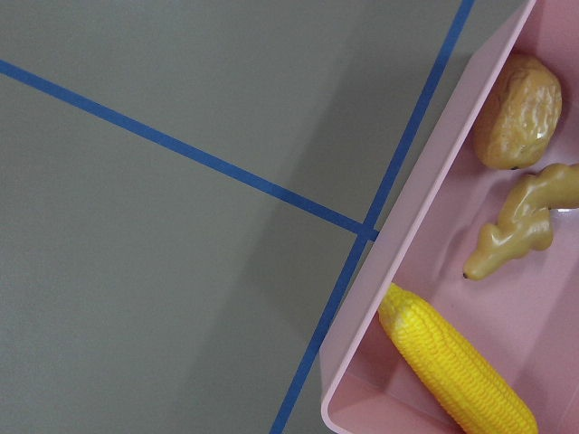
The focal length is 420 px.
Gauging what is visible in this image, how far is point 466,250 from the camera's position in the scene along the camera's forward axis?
1.188ft

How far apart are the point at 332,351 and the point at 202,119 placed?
0.691 feet

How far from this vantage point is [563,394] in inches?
14.47

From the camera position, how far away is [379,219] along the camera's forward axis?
359mm

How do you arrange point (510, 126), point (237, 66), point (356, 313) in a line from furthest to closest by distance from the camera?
point (237, 66) > point (510, 126) > point (356, 313)

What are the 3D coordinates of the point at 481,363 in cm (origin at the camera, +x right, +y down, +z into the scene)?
(15.0, 11.2, 32.8)

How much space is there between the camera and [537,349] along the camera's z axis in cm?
36.6

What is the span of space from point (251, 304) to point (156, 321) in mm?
79

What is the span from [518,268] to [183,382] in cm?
30.2

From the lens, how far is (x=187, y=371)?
0.35 metres

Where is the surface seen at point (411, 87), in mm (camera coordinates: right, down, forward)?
(103, -113, 359)

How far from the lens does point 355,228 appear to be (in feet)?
1.17

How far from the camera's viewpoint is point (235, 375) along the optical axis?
35.3cm

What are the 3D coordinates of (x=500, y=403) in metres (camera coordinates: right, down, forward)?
(0.162, 0.141, 0.322)

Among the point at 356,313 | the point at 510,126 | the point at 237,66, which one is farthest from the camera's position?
the point at 237,66

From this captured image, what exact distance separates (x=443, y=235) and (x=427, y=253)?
0.02 m

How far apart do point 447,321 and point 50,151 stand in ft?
1.15

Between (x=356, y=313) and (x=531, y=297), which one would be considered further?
(x=531, y=297)

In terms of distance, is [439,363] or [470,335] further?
[470,335]

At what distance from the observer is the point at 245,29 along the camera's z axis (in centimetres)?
35.0

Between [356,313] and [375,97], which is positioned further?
[375,97]

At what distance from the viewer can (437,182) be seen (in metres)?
0.26

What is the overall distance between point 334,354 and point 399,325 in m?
0.06
